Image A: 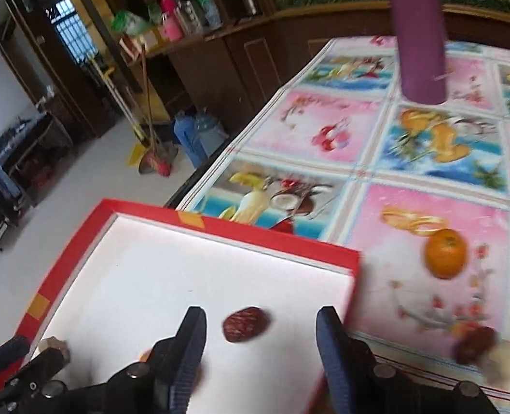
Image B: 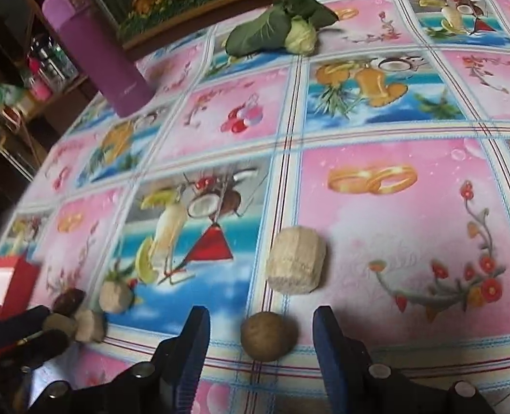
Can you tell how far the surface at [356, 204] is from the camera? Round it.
16 centimeters
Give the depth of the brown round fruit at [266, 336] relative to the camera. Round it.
12 centimeters
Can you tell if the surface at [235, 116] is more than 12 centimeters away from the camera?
yes
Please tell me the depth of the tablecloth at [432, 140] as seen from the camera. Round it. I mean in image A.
25 centimeters
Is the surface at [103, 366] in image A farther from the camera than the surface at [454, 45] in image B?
no
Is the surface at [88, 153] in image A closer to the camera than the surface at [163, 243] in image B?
no
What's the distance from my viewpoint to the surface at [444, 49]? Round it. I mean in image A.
25 centimeters
